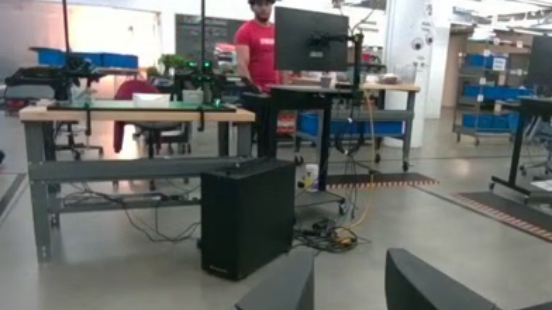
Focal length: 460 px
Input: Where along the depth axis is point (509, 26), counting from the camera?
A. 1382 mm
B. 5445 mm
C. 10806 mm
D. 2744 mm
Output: B.
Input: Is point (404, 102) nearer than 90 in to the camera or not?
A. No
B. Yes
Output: A.
